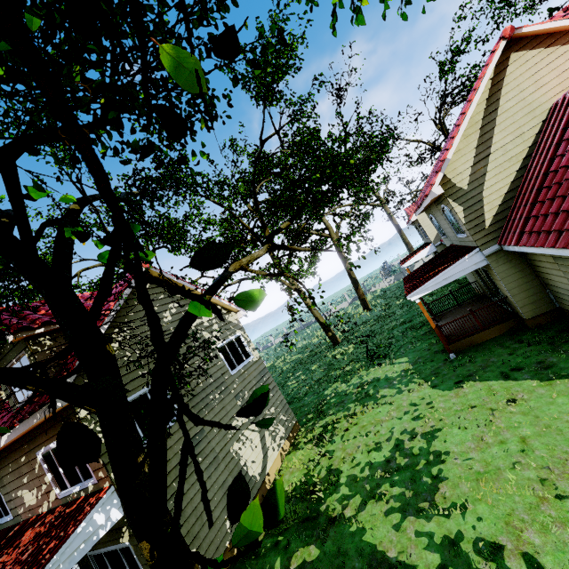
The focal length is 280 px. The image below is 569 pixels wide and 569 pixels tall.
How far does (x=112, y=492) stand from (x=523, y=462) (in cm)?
925

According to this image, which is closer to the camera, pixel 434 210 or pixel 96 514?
pixel 96 514

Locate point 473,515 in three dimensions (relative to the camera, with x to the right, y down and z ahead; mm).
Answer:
(3746, 4574, 5641)

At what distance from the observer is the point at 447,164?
1066 cm

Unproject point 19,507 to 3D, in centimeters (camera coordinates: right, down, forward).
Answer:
(-812, 681, 870)

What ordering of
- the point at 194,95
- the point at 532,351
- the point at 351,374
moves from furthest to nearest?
the point at 351,374 > the point at 532,351 > the point at 194,95

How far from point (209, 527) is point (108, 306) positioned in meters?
9.48

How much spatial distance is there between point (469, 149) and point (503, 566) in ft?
38.6

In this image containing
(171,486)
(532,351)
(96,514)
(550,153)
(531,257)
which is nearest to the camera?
(96,514)

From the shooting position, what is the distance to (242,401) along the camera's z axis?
11617 millimetres

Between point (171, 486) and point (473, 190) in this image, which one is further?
point (473, 190)

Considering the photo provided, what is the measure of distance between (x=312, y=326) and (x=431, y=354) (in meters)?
33.3

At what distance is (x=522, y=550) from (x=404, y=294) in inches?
1078

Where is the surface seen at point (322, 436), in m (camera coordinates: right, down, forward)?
(1.55, 6.26, 11.67)

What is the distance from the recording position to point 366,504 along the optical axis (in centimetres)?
733

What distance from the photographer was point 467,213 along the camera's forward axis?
35.7 ft

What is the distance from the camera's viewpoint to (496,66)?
9953mm

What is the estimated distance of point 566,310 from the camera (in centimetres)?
998

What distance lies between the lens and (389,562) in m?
5.68

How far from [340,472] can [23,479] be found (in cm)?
948

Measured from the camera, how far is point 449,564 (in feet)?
16.7

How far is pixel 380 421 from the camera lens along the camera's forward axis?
1048 cm

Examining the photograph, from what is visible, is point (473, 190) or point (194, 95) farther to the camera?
point (473, 190)
